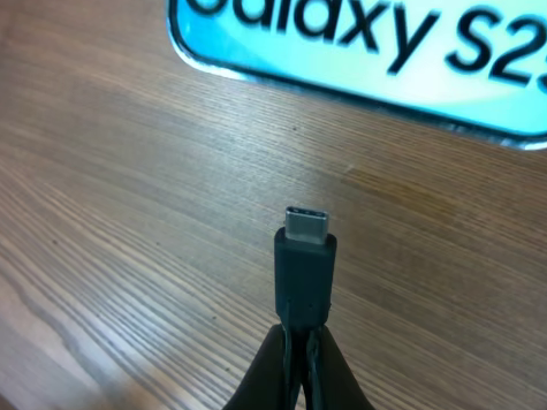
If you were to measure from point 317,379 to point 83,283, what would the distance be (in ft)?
1.216

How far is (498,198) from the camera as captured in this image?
25.2cm

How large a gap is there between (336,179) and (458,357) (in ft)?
0.511

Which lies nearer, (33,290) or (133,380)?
(133,380)

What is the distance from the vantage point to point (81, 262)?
0.384m

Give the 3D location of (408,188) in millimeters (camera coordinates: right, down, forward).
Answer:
(102, -13, 276)

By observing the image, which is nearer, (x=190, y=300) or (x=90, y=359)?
(x=190, y=300)

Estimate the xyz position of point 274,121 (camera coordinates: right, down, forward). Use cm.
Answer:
(0.2, -7.3, 32.7)

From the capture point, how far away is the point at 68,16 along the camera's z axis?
449mm

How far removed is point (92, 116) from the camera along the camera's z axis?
16.10 inches

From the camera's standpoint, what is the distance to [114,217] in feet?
1.237

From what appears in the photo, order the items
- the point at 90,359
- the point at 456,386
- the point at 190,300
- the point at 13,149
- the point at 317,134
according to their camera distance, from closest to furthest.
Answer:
the point at 456,386 → the point at 317,134 → the point at 190,300 → the point at 90,359 → the point at 13,149

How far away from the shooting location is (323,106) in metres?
0.312

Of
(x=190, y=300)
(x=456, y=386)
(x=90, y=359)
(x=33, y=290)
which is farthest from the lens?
(x=33, y=290)

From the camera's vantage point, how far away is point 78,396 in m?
0.361

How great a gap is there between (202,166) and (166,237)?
0.073m

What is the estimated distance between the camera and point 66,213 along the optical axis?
401mm

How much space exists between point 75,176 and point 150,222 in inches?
4.40

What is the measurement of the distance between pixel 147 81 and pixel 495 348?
384 mm

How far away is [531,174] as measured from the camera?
0.807ft

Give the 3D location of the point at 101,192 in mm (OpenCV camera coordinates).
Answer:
(-171, -12, 387)

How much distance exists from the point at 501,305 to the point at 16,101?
538 millimetres

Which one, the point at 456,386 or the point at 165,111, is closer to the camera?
the point at 456,386
